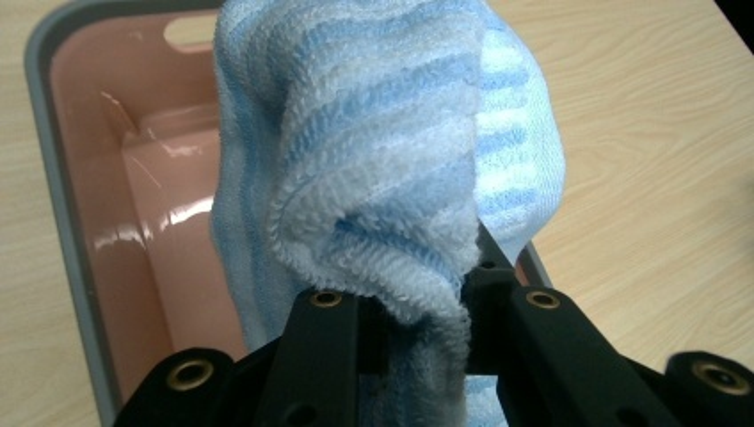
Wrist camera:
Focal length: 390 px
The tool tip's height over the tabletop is 5.9 inches.
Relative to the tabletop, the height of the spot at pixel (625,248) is 0.0 inches.
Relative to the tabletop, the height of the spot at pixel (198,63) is 1.7 inches.
